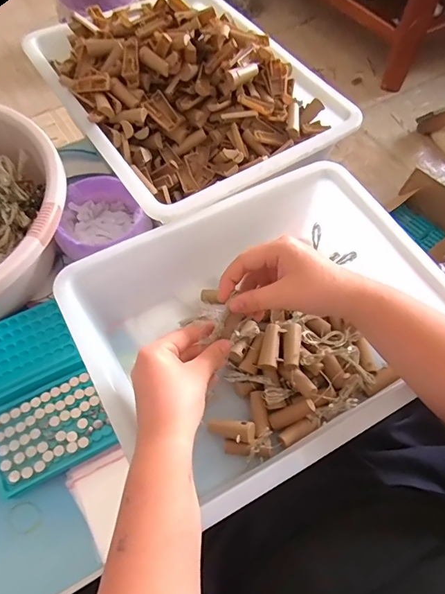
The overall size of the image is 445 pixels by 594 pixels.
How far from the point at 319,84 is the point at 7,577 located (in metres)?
0.688

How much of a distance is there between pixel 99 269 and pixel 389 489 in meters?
0.369

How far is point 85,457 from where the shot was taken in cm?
43.4

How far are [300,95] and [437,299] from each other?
355 mm

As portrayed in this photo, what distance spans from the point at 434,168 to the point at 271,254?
132.7 cm

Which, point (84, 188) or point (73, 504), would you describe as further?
point (84, 188)

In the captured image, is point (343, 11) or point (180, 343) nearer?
point (180, 343)

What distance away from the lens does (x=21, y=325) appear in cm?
48.0

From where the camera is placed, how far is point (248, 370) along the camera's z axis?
46.3cm

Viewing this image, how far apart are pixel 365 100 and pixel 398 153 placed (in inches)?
10.28

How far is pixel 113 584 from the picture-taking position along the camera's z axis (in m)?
0.256

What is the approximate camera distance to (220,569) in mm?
364

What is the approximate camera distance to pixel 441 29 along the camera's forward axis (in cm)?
176.5

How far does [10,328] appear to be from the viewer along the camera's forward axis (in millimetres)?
478

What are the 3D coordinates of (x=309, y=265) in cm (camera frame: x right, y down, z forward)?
(7.6, -2.8, 36.4)

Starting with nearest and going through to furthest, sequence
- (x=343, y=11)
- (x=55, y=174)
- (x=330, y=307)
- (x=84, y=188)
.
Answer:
(x=330, y=307) < (x=55, y=174) < (x=84, y=188) < (x=343, y=11)

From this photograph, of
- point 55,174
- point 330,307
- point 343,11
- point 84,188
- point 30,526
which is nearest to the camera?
point 330,307

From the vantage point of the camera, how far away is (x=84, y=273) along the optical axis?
0.439 m

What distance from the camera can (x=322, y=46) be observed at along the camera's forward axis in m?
1.893

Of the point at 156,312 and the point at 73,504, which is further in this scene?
the point at 156,312

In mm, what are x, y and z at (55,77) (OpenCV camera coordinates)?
(-230, -300, 580)

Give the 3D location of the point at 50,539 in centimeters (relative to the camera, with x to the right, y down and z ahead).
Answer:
(-17.5, 24.7, 40.9)

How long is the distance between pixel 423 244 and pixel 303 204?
70.2 cm
